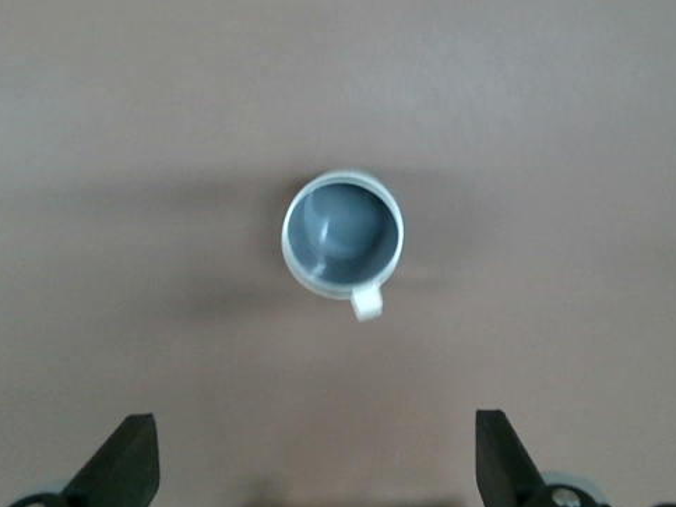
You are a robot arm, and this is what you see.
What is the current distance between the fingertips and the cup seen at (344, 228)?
approx. 29.1 cm
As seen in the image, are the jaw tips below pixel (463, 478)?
no
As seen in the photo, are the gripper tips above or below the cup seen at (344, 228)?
below
